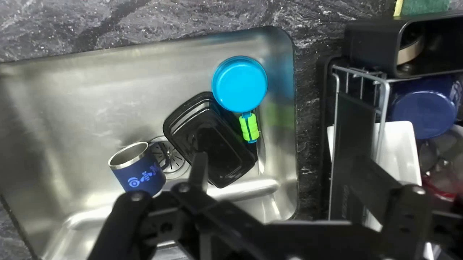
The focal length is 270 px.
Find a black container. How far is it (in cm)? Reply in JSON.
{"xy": [217, 144], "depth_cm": 57.0}
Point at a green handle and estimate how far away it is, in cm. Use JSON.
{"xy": [249, 128], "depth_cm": 57.8}
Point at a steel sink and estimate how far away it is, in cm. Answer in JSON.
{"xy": [72, 90], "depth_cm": 51.4}
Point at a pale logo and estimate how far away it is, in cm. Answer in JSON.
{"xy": [145, 177], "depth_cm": 54.8}
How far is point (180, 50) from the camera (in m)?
0.508
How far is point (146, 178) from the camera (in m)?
0.550
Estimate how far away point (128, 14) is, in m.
0.353
